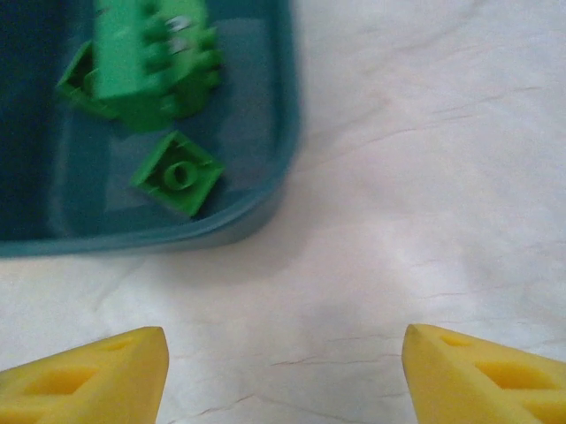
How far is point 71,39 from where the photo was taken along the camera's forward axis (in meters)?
0.234

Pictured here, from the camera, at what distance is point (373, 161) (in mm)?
189

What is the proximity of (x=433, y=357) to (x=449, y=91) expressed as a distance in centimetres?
16.8

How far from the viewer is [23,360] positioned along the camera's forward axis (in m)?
0.181

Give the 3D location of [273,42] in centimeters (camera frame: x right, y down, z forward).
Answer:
(-0.3, -10.6, 21.4)

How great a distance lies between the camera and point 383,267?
0.171m

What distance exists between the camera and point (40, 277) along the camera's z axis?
0.638 ft

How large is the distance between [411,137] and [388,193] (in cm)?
3.5

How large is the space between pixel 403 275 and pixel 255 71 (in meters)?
0.147

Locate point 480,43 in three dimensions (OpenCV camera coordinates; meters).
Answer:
(0.119, -0.100, 0.202)

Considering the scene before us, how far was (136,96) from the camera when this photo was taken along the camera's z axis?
0.149 m

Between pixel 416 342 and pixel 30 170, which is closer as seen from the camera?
pixel 416 342

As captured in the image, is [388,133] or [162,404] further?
[388,133]

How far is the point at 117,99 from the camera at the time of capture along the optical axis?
0.148 m

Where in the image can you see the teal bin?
(283, 142)

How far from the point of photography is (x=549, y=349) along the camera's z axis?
152mm

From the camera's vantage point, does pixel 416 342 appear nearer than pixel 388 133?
Yes

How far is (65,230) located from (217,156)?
94 millimetres
